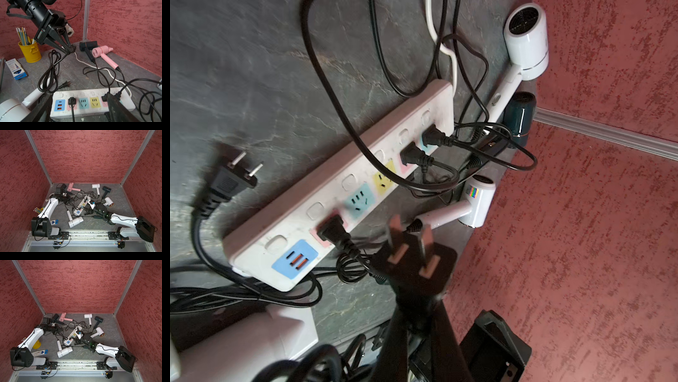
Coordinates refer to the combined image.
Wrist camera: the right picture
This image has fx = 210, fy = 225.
the loose two-pin plug near (239, 175) distance from pixel (522, 343) = 31.7 centimeters
pixel (412, 176) distance from pixel (396, 198) = 4.4 centimeters
pixel (404, 302) distance from pixel (388, 337) = 1.1 centimeters
pixel (207, 183) distance from pixel (384, 142) = 15.3 centimeters
sensor-to-loose two-pin plug near (239, 175) distance = 15.8 centimeters
